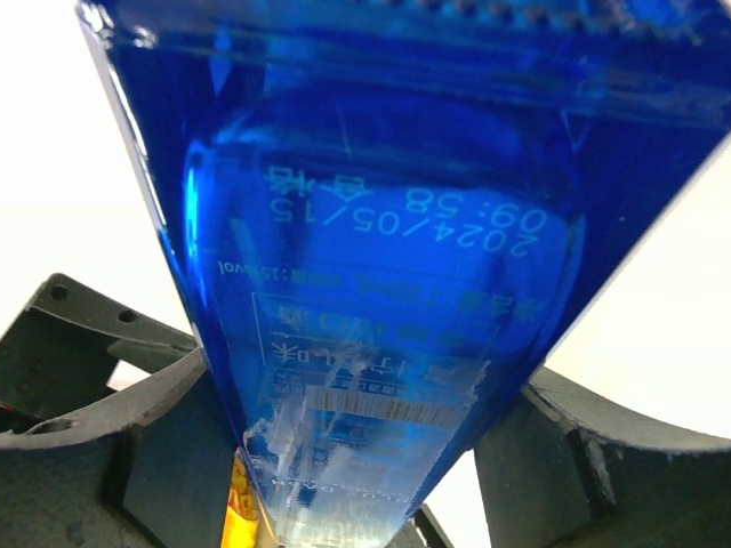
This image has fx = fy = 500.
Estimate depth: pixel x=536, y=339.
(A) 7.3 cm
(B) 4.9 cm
A
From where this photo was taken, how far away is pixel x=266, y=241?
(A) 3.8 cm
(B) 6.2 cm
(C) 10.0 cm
B
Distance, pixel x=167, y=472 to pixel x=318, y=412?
2.8 cm.
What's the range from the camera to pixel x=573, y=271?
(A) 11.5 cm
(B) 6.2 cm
B
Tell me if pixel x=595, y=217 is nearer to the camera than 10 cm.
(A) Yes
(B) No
A
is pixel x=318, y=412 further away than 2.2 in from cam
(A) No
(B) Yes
B
